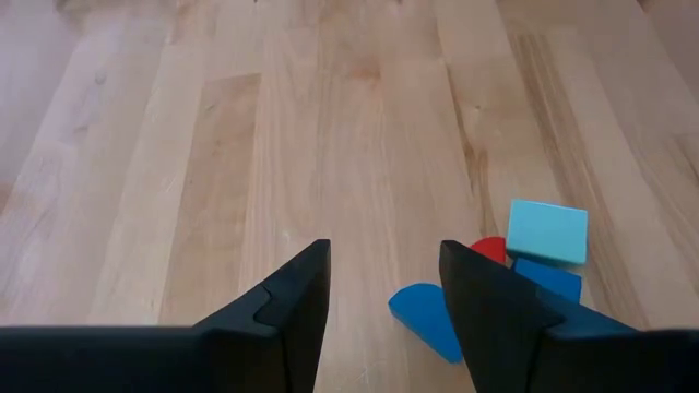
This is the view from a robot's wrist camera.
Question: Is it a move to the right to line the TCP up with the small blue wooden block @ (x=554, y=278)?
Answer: Yes.

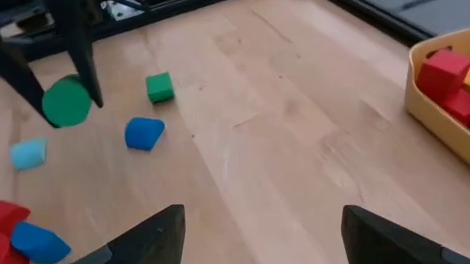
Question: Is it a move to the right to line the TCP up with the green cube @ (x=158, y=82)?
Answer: No.

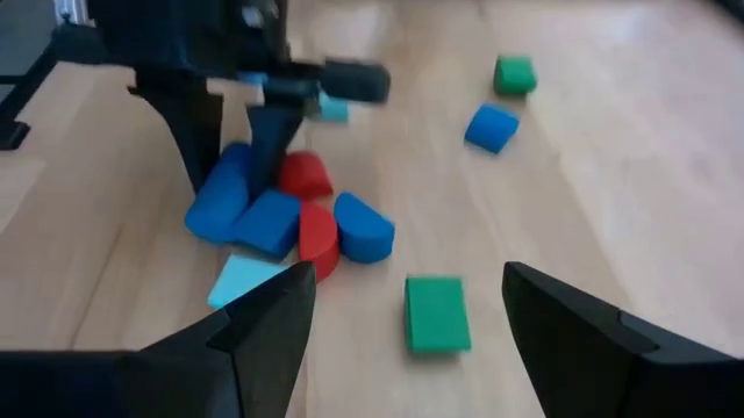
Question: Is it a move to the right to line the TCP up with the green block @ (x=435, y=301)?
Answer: Yes.

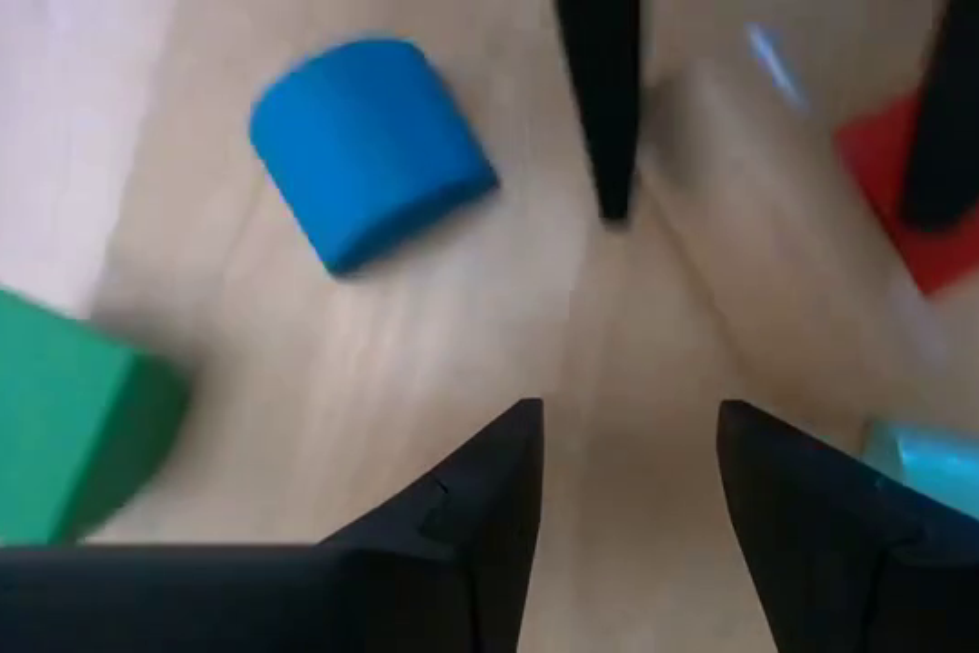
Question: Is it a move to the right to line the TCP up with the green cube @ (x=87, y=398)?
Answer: No.

